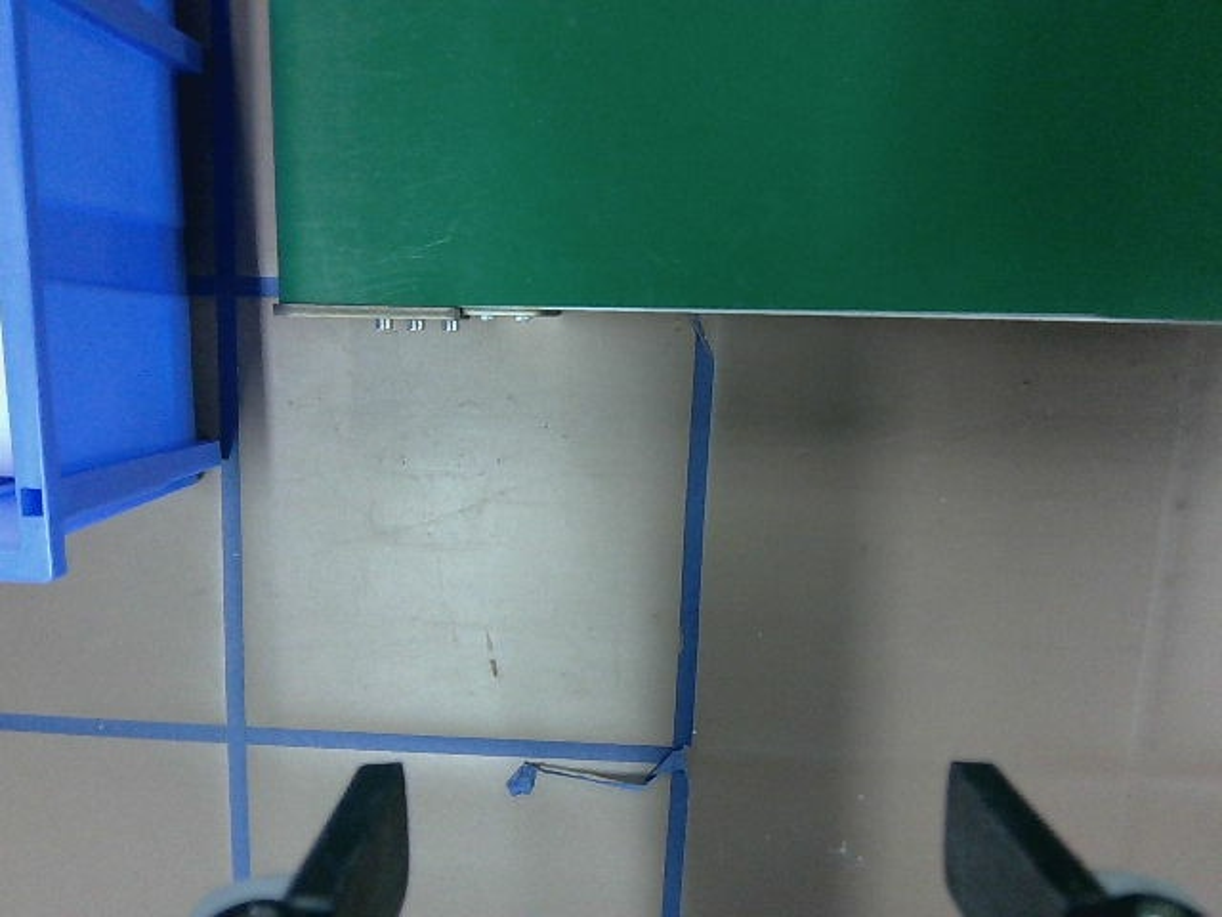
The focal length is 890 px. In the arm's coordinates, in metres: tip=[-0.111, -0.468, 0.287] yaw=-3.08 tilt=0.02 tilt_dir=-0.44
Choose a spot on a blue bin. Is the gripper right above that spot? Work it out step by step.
Blue bin: pixel (96, 319)
Where the gripper would land: (653, 513)
Error right in the image: about -0.227 m
Error up in the image: about 0.098 m
Image right, in the arm's axes = (cos(yaw), sin(yaw)) = (cos(-3.08), sin(-3.08)) = (-0.998, -0.062)
Image up, in the arm's axes = (-sin(yaw), cos(yaw)) = (0.062, -0.998)
Move = error right * image right + error up * image up = -0.227 * (-0.998, -0.062) + 0.098 * (0.062, -0.998) = (0.233, -0.084) m
Target = tip + move = (-0.111, -0.468) + (0.233, -0.084) = (0.122, -0.552) m
Length of the move = sqrt(0.233^2 + (-0.084)^2) = 0.248 m
Lined up (within 0.02 m)? 0.248 >= 0.02, so no
